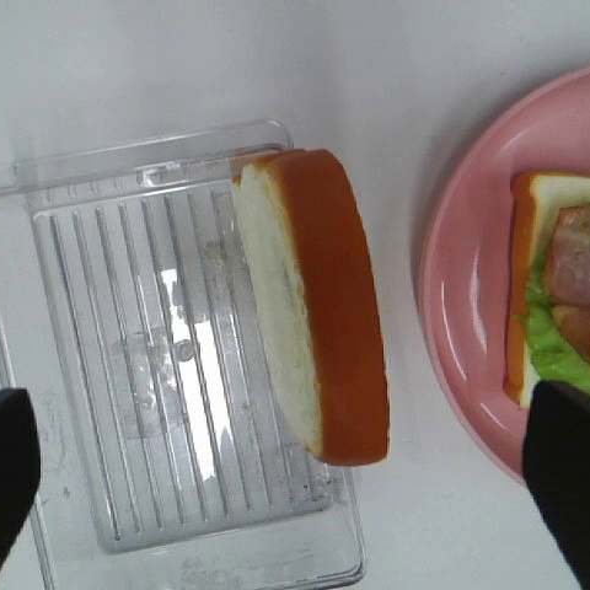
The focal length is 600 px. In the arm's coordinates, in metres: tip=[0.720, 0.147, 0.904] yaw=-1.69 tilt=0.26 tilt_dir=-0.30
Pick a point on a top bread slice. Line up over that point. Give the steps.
Top bread slice: at (309, 307)
Spot straight below the gripper: (258, 304)
Error right in the picture ~ 0.009 m
Error up in the picture ~ 0.018 m
Picture right, in the arm's axes = (cos(yaw), sin(yaw)) = (cos(-1.69), sin(-1.69)) = (-0.119, -0.993)
Picture up, in the arm's axes = (-sin(yaw), cos(yaw)) = (0.993, -0.119)
Move = error right * picture right + error up * picture up = 0.009 * (-0.119, -0.993) + 0.018 * (0.993, -0.119) = (0.017, -0.011) m
New position = tip + move = (0.720, 0.147) + (0.017, -0.011) = (0.737, 0.136) m
Distance to move = sqrt(0.017**2 + (-0.011)**2) = 0.02025 m
Already lined up (within 0.02 m)? 0.02025 >= 0.02, so no
